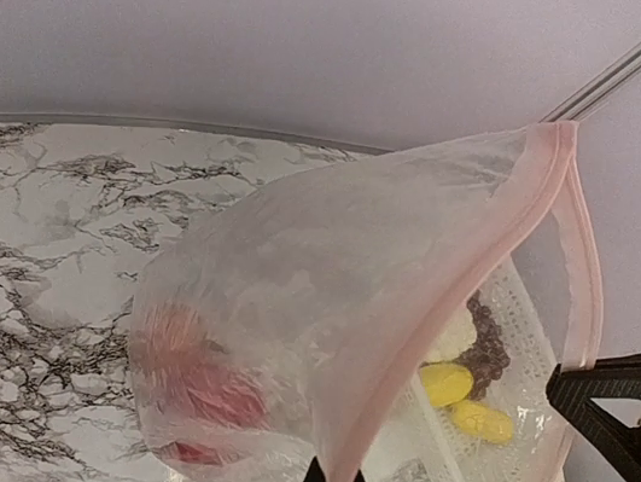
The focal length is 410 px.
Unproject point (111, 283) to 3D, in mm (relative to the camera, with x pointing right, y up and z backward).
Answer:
(-230, -44, -408)

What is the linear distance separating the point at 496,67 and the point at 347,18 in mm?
259

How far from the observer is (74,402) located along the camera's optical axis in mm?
337

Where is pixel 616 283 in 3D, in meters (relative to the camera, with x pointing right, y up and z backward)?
(0.513, -0.068, -0.576)

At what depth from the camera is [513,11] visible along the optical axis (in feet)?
1.48

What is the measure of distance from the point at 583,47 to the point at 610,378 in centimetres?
62.1

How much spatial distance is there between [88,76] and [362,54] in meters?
0.36

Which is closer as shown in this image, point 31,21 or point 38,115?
point 31,21

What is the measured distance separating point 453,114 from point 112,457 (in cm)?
69.0

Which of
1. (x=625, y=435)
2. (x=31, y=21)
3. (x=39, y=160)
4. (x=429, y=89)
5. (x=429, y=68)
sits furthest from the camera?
(x=429, y=89)

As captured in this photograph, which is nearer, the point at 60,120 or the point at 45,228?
the point at 45,228

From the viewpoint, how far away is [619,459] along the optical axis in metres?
0.12

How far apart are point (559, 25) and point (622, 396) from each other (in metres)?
0.57

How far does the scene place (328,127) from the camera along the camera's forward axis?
2.082 ft

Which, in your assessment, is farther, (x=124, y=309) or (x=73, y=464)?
(x=124, y=309)

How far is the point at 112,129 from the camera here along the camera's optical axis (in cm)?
48.5

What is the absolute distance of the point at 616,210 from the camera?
58.4 cm

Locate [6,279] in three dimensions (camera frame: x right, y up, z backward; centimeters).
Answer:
(-34.1, -3.8, -35.2)

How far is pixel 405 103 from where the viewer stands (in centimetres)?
60.9

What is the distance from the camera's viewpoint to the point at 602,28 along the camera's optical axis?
1.559ft

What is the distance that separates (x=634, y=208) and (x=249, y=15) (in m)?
0.66

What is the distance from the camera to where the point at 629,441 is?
128mm

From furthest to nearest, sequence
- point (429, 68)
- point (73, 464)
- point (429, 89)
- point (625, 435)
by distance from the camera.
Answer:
point (429, 89), point (429, 68), point (73, 464), point (625, 435)
